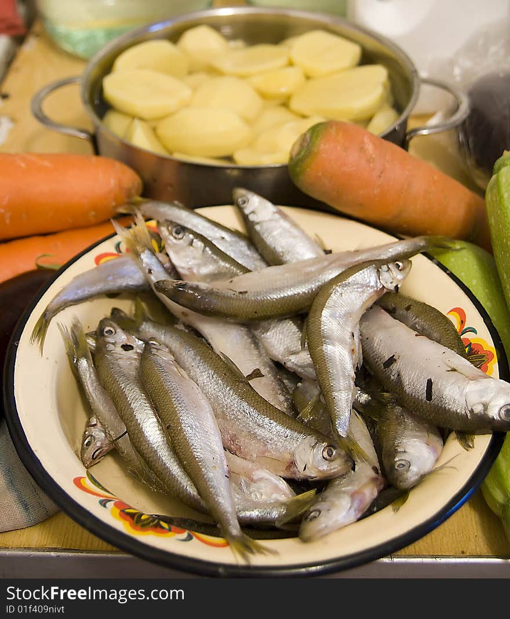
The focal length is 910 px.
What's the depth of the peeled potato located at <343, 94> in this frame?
Roughly 65.9 cm from the viewpoint.
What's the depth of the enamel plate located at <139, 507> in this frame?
Roughly 47.7 cm from the viewpoint.
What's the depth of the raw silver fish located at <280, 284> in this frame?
Roughly 51.0 cm from the viewpoint.
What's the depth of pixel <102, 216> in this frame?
Roughly 63.8 cm from the viewpoint.
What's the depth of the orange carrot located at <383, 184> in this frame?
Roughly 58.1 cm from the viewpoint.
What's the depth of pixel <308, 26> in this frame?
Roughly 73.2 cm from the viewpoint.
